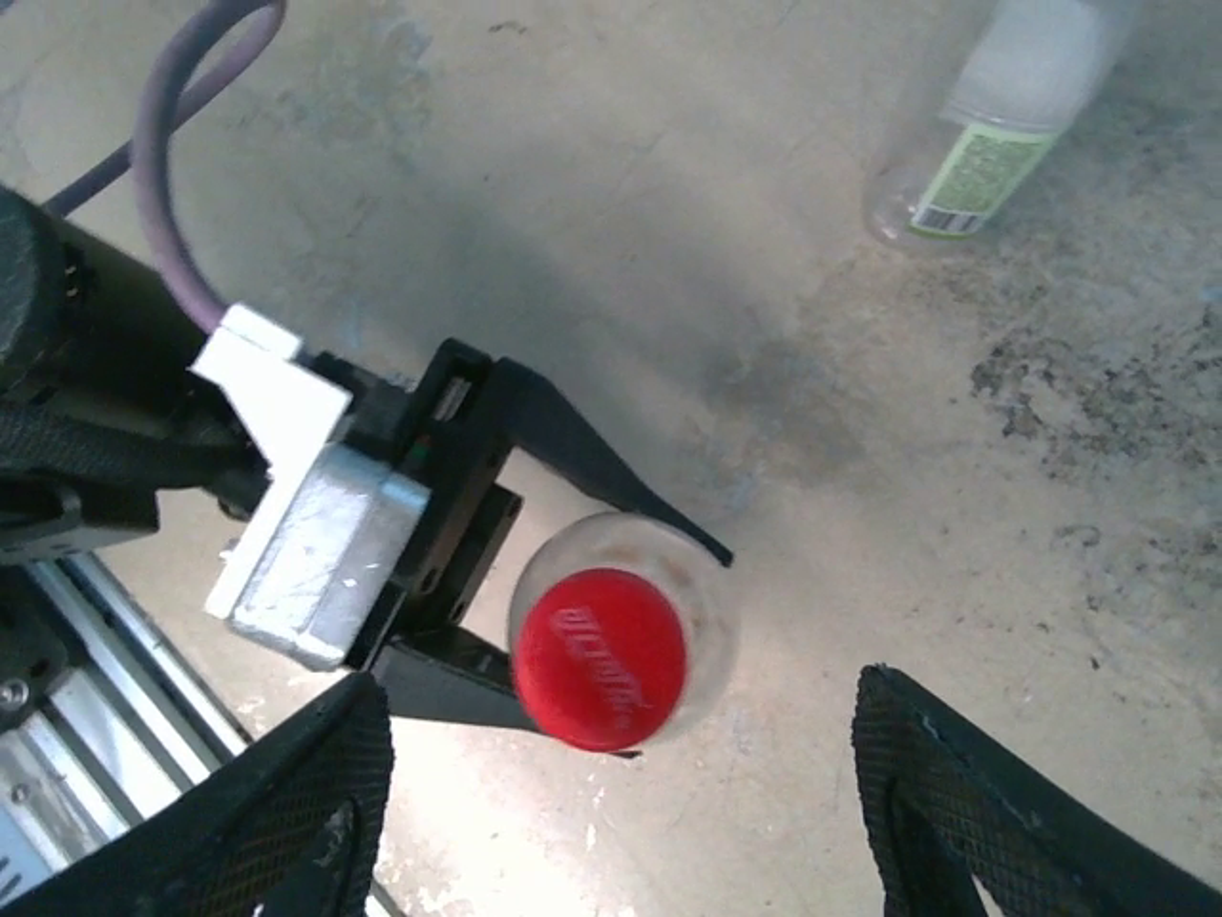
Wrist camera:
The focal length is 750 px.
distance from the red cap near (600, 658) to the green-white label near (990, 161) is roughly 268mm
A gripper closing on the red cap needs an opening of about 30mm.
